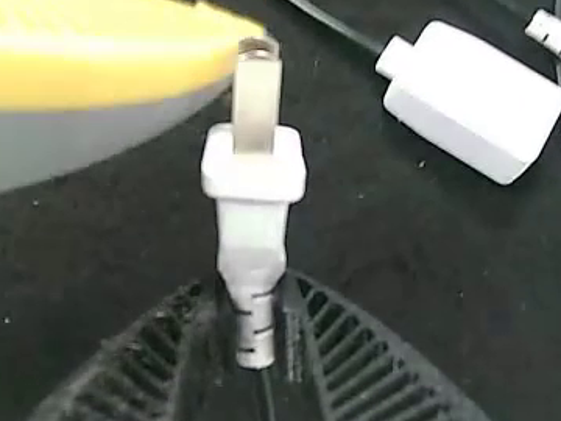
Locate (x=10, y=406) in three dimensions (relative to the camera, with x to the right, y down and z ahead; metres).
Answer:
(-0.067, 0.049, 0.180)

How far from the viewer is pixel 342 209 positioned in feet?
0.689

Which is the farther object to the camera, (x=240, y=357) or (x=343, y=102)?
(x=343, y=102)

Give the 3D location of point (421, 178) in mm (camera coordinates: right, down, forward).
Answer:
(44, -10, 217)

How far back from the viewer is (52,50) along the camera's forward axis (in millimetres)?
75

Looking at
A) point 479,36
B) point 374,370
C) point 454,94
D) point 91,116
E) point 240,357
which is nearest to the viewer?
point 91,116

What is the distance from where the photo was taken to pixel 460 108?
0.673 ft

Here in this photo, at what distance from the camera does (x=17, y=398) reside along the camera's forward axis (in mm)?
181

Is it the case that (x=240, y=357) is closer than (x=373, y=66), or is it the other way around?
(x=240, y=357)

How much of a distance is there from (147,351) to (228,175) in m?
0.030

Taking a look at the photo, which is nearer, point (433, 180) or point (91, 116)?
point (91, 116)

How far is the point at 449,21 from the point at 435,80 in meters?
0.038

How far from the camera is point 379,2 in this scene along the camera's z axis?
232 millimetres

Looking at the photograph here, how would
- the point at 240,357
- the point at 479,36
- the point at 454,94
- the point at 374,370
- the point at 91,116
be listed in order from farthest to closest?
the point at 479,36 > the point at 454,94 > the point at 240,357 > the point at 374,370 > the point at 91,116

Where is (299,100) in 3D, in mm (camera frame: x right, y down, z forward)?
(6, -34, 217)

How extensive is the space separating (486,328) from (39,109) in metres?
0.164

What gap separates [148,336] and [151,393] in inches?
0.56

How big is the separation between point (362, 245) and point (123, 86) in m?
0.133

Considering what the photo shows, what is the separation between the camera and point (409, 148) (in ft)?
0.720

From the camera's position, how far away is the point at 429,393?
0.097 meters

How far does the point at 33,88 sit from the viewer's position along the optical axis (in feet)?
0.245

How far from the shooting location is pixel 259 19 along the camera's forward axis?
22.2 cm

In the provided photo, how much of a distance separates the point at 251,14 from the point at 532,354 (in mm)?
134
